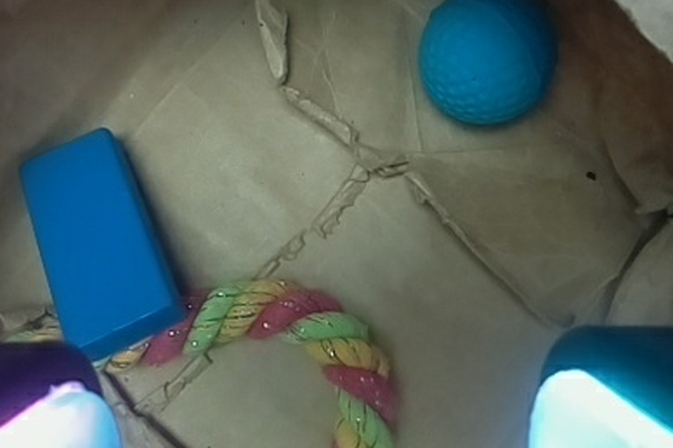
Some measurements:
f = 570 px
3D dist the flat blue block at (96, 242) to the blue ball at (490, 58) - 119 millimetres
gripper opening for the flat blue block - 31 millimetres
